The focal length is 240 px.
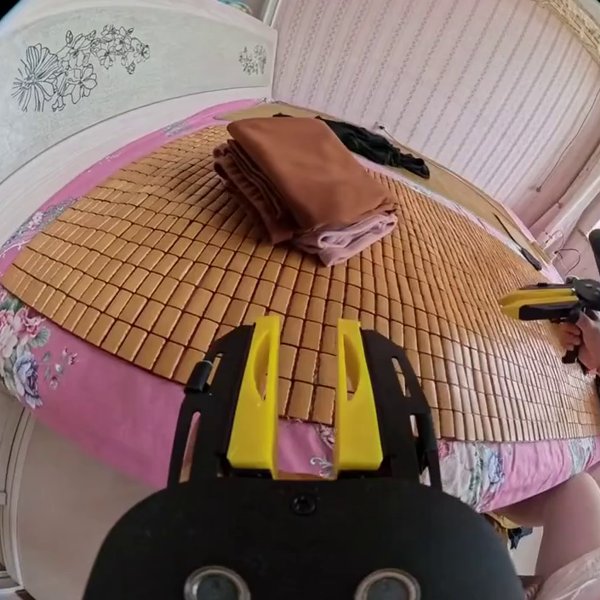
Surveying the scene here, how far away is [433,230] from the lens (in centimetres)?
61.8

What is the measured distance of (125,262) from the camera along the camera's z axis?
11.51 inches

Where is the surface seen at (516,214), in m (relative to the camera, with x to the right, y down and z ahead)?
(2.062, -0.870, 1.643)

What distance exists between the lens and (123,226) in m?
0.332

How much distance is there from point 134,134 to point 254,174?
0.571m

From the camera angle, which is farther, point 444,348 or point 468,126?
point 468,126

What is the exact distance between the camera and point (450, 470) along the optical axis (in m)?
0.216

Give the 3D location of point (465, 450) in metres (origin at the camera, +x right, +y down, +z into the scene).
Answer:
(0.224, 0.202, 0.234)

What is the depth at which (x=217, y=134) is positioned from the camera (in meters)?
0.689

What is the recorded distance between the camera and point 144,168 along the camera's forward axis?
0.463 metres

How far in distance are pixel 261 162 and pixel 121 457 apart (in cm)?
43.6

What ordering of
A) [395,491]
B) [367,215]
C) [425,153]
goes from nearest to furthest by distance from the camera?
[395,491] < [367,215] < [425,153]

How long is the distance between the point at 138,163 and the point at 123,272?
1.303 feet

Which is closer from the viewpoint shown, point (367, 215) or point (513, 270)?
point (367, 215)

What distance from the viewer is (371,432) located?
0.213ft

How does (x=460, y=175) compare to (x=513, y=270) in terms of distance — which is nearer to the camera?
(x=513, y=270)

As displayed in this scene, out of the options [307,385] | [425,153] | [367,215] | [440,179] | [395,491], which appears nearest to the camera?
[395,491]

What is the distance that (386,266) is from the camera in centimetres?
43.2

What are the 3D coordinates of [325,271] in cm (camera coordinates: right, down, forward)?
(3.9, -4.5, 36.8)

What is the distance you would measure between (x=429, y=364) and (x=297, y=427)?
212mm

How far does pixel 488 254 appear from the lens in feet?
2.195

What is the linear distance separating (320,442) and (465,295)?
0.454 metres

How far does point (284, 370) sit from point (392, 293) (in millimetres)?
230
